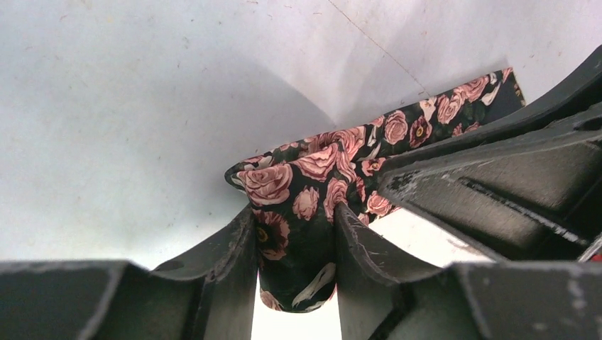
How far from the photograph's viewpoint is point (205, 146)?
0.137 metres

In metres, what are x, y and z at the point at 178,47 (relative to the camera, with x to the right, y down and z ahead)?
(-0.050, -0.050, 0.122)

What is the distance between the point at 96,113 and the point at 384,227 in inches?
7.10

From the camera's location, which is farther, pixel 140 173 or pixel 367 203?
pixel 367 203

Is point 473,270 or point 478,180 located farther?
point 478,180

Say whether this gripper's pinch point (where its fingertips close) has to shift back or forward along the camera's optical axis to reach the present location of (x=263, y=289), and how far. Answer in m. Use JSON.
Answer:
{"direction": "back", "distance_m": 0.026}

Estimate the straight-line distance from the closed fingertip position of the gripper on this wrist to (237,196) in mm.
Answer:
30

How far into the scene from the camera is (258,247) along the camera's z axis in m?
0.117

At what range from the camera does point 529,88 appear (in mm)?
289

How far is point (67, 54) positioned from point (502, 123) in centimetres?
18.2

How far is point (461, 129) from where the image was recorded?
0.232 m

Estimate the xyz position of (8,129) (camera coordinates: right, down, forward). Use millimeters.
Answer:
(-98, -14, 101)

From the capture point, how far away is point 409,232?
0.233 meters

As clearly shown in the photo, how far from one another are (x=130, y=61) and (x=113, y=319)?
0.354 ft

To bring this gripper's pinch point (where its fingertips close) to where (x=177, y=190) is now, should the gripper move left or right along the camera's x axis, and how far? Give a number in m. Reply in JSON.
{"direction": "left", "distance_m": 0.053}

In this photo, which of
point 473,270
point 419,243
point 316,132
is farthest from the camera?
point 419,243

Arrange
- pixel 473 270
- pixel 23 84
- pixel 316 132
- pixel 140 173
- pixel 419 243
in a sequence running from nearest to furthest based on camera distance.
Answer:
pixel 473 270 < pixel 23 84 < pixel 140 173 < pixel 316 132 < pixel 419 243

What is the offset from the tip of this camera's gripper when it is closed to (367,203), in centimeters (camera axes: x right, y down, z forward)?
(4.1, 0.2, 3.6)

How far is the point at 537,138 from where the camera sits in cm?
11.5

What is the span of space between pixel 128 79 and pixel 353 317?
11.6 centimetres

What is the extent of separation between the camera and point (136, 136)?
4.77 inches

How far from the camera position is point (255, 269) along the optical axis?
0.383 ft

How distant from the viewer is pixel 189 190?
0.137 metres

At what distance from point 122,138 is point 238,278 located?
0.248 feet

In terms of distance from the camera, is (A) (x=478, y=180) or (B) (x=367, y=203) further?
(B) (x=367, y=203)

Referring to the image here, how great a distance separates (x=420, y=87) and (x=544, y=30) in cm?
17.8

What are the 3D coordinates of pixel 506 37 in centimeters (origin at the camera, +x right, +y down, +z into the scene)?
(16.7, -11.0, 24.8)
